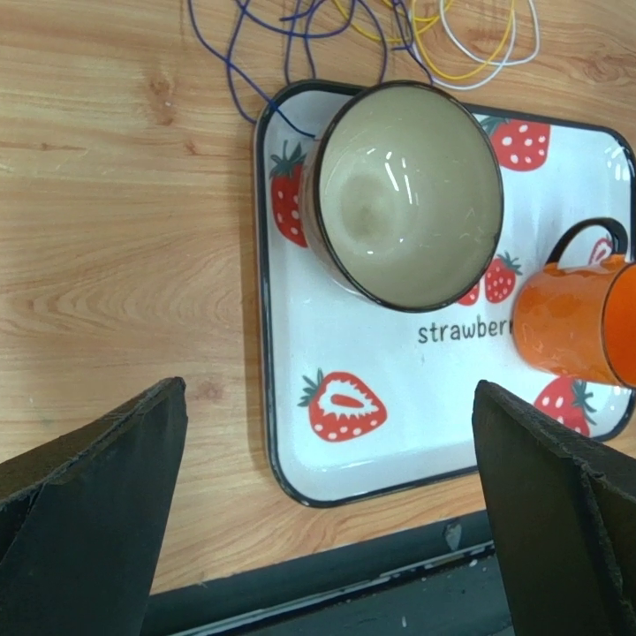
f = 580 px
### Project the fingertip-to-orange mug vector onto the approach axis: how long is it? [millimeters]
roughly 171 mm

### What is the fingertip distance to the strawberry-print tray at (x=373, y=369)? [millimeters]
roughly 245 mm

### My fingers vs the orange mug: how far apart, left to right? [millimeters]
right 176 mm

